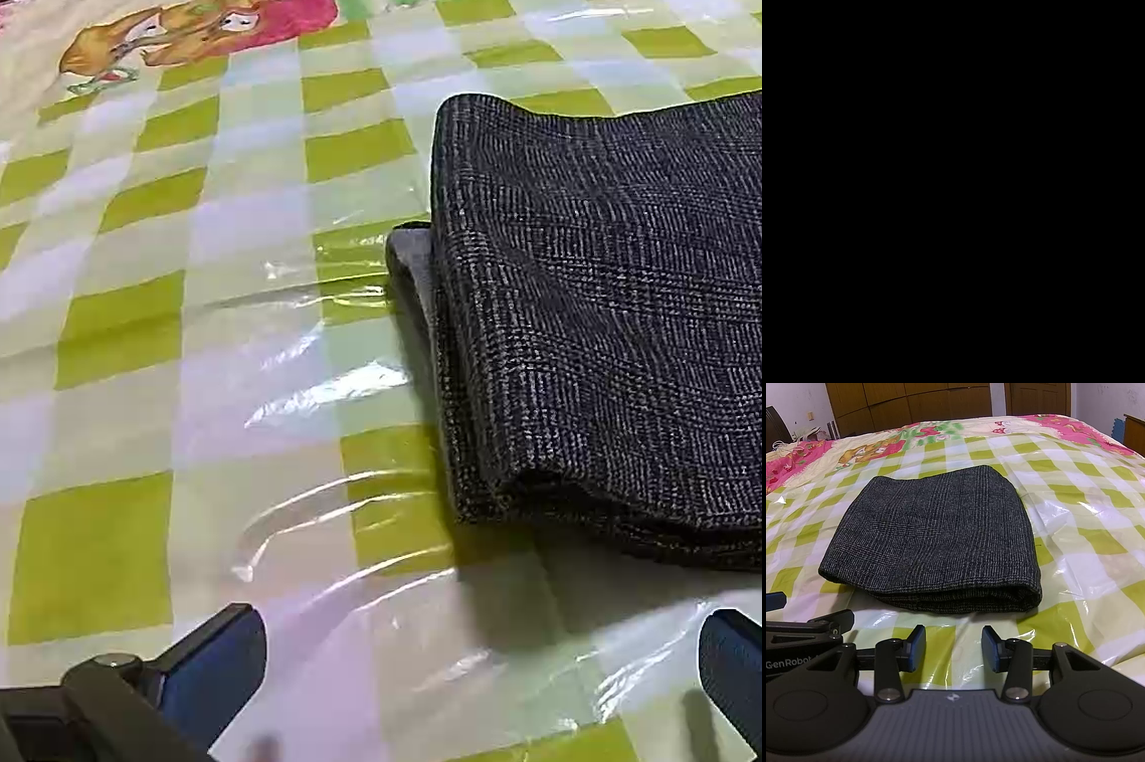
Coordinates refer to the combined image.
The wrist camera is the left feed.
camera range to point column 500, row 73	430 millimetres.
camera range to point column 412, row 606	189 millimetres.
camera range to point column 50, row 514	228 millimetres.
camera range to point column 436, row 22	521 millimetres.
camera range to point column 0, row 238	390 millimetres.
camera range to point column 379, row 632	185 millimetres.
